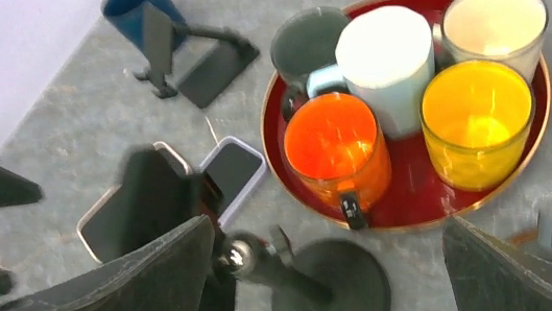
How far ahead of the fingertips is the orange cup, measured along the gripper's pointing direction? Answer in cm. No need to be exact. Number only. 19
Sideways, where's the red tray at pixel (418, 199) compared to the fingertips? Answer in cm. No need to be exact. 9 to the right
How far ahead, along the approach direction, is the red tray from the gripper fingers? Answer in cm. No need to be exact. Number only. 15
